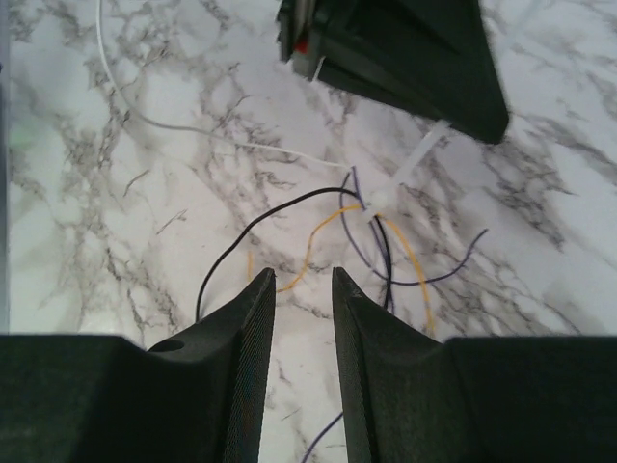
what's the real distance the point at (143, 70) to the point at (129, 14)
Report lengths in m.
Roughly 0.113m
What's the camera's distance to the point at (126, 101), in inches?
Roughly 14.4in
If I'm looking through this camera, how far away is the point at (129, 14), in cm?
Roughly 44.4cm
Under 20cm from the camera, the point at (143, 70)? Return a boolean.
False
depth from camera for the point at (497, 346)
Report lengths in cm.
Roughly 3.3cm
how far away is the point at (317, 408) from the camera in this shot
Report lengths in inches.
Roughly 8.9in
